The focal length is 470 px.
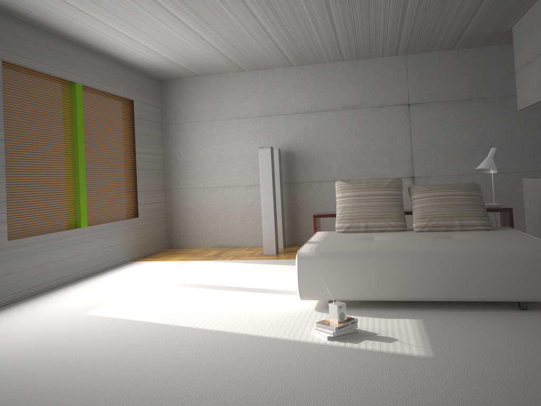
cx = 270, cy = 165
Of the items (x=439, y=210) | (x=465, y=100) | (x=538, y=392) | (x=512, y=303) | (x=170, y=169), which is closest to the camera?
(x=538, y=392)

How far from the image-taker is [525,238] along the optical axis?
423cm

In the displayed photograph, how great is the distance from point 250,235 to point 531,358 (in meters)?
5.85

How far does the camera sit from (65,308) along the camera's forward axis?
15.2 ft

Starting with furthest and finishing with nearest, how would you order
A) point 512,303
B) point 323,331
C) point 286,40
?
point 286,40 → point 512,303 → point 323,331

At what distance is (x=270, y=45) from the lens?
22.6 feet

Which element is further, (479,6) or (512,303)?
(479,6)

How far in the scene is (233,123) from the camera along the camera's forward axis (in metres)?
8.47

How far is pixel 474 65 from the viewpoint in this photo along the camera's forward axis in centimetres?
759

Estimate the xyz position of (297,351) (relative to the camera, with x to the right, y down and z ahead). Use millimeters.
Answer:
(180, 1257, 3154)

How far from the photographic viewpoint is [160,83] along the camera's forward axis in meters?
8.76

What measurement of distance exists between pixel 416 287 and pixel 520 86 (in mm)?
3987

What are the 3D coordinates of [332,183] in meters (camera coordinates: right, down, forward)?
(1.07, 0.30, 8.06)

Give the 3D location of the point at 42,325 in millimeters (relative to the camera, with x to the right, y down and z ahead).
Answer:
(-1990, 1395, 4067)

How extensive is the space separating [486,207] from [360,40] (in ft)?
9.78

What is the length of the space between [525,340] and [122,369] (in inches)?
105

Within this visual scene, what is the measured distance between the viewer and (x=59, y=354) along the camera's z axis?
333 centimetres

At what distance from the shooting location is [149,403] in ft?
8.24

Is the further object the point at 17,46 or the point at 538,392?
the point at 17,46

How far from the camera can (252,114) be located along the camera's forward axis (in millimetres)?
8396

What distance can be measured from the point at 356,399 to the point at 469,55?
661cm

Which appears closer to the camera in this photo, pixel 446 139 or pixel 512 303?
pixel 512 303

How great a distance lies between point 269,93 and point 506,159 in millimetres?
4060
